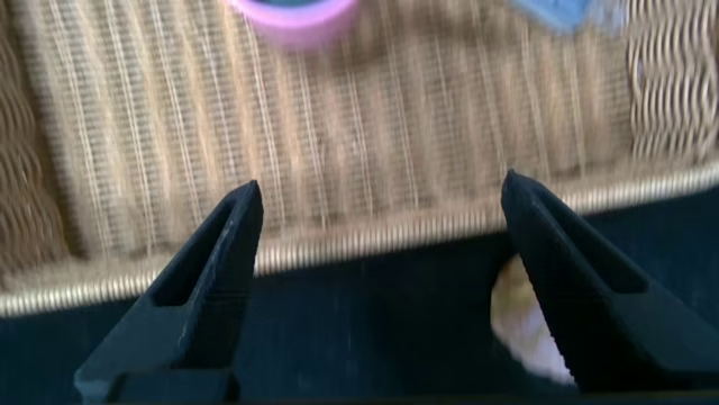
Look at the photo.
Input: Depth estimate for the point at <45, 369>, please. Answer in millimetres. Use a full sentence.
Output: From where the picture was taken, the point at <45, 369> is about 246 millimetres away.
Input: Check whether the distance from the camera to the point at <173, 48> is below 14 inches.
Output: Yes
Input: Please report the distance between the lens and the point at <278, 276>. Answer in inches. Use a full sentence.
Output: The point at <278, 276> is at a depth of 9.8 inches.
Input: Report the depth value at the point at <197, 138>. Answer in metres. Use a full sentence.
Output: From where the picture was taken, the point at <197, 138> is about 0.232 metres away.
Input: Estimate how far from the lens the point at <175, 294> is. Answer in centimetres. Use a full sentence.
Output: The camera sees the point at <175, 294> at a depth of 8.1 centimetres.
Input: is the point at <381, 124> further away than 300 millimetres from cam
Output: No
